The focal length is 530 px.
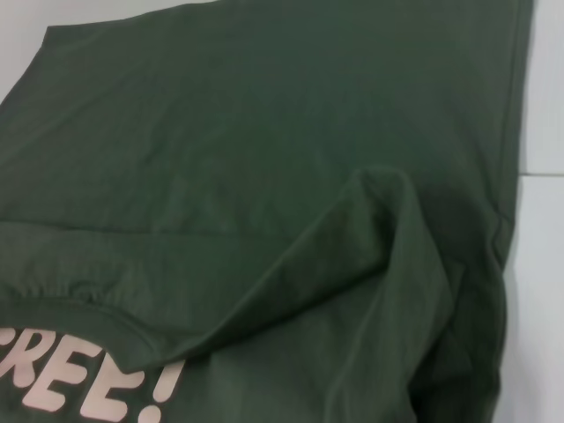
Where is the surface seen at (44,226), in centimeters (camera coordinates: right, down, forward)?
(-19.8, 1.1, 44.0)

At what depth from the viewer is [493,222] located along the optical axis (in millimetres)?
301

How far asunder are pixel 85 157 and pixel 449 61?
1.042 ft

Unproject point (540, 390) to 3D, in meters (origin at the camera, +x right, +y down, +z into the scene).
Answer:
(0.116, 0.082, 0.248)

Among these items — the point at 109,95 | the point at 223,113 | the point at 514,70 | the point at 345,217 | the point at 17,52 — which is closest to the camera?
the point at 345,217

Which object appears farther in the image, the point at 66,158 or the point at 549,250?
the point at 66,158

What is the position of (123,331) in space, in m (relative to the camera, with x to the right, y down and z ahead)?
(-0.106, 0.077, 0.348)

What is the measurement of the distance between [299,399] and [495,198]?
160mm

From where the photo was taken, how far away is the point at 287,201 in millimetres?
367

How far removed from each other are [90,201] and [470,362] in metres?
0.319

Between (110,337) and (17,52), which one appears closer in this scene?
(110,337)

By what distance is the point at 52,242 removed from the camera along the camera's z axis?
0.425 m

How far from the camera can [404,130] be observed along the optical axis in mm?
369

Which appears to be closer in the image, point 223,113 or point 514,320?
point 514,320

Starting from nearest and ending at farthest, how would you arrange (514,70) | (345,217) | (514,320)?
(514,320), (345,217), (514,70)

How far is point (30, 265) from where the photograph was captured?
1.368 feet

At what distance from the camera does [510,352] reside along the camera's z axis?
0.859 ft

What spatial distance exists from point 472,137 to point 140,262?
0.790 ft

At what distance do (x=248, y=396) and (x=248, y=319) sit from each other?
0.041 metres

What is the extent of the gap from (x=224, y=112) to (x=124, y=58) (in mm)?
177

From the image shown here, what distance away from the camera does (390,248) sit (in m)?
0.301

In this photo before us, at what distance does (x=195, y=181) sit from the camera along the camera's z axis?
1.350 feet

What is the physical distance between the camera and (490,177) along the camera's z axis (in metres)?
0.322
